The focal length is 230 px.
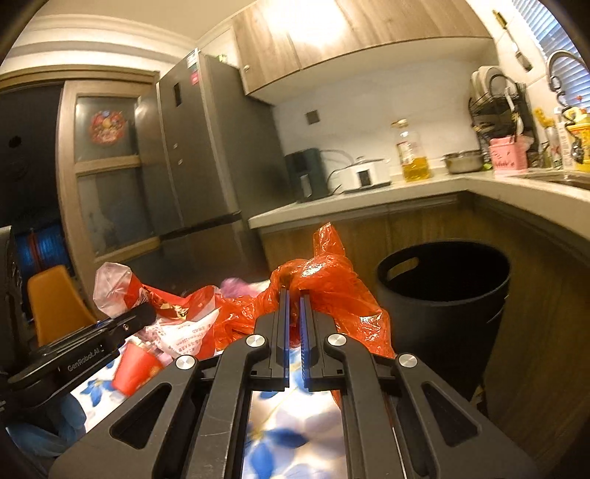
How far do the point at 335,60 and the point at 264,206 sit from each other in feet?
3.013

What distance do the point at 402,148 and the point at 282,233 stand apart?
0.767 metres

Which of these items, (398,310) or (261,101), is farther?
(261,101)

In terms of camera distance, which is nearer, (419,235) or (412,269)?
(412,269)

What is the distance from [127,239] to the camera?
1208 millimetres

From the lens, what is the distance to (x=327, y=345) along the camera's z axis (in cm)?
8.0

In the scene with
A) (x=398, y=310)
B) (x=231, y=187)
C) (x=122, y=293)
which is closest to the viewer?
(x=122, y=293)

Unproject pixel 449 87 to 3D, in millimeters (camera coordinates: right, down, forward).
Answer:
(978, -963, 922)

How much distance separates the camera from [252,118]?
4.007 ft

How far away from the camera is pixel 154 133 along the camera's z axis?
1.087 metres

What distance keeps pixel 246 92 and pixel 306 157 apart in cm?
55.6

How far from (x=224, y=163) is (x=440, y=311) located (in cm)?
101.9

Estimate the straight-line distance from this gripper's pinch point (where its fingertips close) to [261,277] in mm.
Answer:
1016

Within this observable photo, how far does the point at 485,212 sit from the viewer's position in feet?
1.810

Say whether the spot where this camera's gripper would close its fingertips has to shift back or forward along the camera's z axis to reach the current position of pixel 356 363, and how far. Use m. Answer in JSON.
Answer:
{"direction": "back", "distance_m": 0.062}

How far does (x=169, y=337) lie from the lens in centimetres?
15.0

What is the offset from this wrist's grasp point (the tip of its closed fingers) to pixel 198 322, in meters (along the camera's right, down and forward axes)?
(-0.080, 0.032, 0.040)

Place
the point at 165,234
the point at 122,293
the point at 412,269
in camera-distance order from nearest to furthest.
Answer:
1. the point at 122,293
2. the point at 412,269
3. the point at 165,234

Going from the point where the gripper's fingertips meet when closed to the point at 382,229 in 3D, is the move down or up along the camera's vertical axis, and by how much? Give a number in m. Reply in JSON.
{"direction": "up", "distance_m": 0.083}

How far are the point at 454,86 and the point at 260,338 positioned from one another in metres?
1.655

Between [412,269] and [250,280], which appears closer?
[412,269]

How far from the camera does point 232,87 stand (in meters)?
1.065

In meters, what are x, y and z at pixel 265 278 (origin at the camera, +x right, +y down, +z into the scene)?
(-0.141, 0.189, 1.148)

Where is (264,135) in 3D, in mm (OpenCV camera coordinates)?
(-184, -669, 1325)

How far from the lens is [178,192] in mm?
1108

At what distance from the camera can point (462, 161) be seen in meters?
0.878

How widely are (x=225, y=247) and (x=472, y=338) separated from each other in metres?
1.030
